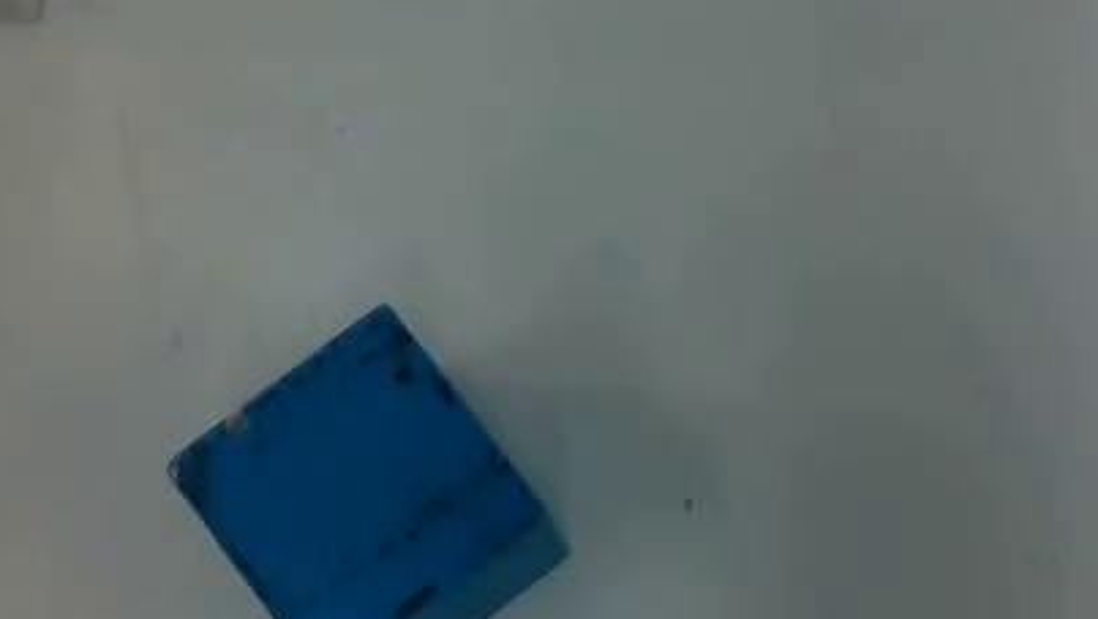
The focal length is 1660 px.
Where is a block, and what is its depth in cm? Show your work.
Location: (366, 500)
Opposite edges: (256, 593), (481, 426)
Span in the image = sqrt((481 - 256)**2 + (593 - 426)**2) = 280 px
Real span ~ 4.8 cm
Depth = focal length * real span / span in the image = 1660 * 4.8 / 280 = 28.5 cm
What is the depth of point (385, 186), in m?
0.35
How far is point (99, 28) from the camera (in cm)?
36.1
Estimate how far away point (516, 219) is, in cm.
34.7
